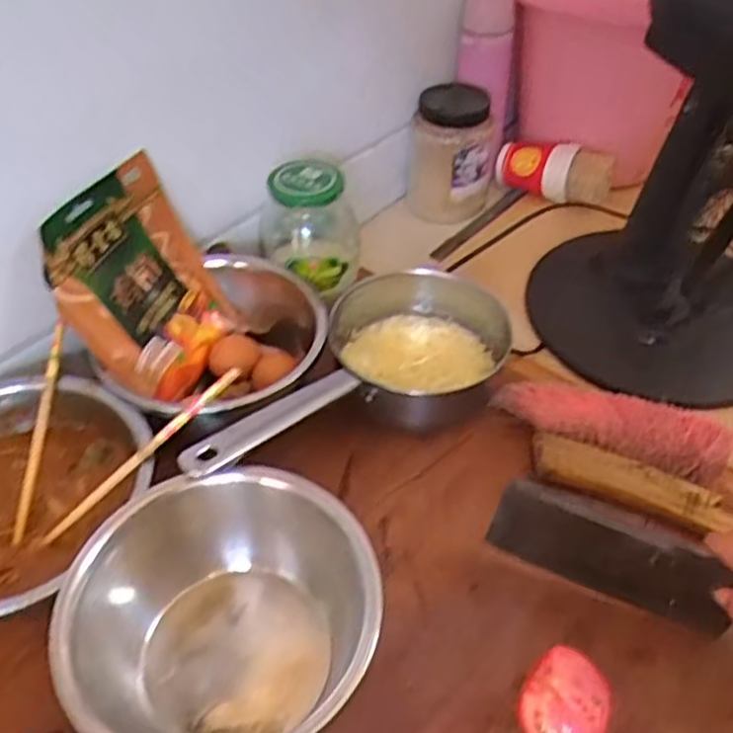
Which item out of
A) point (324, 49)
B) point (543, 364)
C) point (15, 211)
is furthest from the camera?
point (15, 211)

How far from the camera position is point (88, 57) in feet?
3.31

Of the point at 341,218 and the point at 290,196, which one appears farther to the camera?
the point at 341,218

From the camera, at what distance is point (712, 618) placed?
1.636ft

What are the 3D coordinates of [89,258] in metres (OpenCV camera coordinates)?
(-0.225, -0.088, 0.579)

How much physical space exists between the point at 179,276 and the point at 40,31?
22.26 inches

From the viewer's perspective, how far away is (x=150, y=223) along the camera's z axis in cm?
62.8

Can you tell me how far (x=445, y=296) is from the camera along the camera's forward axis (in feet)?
2.25

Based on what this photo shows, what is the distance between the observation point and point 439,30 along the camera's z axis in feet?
2.71

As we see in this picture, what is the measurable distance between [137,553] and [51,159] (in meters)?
0.81

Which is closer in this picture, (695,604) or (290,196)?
(695,604)

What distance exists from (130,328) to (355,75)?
0.51m

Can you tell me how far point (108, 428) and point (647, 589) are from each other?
0.43 meters

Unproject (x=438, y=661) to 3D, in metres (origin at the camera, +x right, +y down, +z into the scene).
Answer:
(0.050, 0.207, 0.501)

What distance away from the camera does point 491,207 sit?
0.92 m

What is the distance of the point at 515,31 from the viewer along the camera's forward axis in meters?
0.85

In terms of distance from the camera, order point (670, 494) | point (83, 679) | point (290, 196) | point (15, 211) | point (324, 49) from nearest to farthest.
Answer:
point (83, 679) → point (670, 494) → point (290, 196) → point (324, 49) → point (15, 211)

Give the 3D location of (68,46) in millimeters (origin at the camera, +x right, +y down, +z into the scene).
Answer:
(-417, -447, 998)

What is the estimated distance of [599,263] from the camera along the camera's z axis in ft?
2.69

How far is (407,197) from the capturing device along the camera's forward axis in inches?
35.46

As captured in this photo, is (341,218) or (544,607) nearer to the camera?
(544,607)

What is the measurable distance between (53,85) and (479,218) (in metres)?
0.65

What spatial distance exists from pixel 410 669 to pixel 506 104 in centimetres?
77.3
